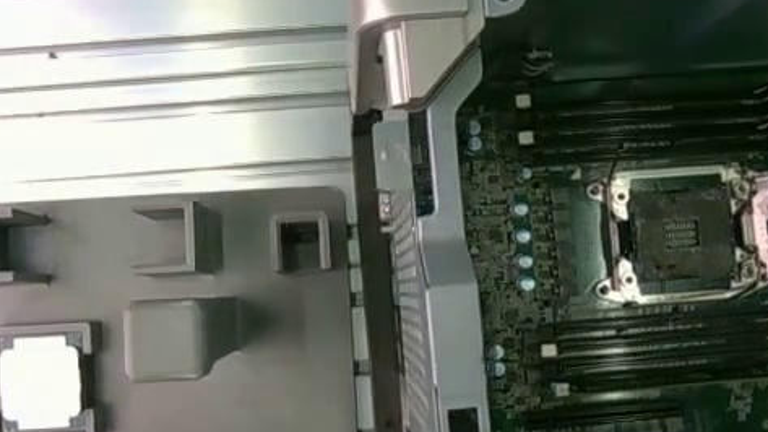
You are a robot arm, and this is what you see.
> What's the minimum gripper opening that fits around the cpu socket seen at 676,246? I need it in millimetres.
79mm
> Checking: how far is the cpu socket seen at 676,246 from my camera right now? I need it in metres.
0.360m
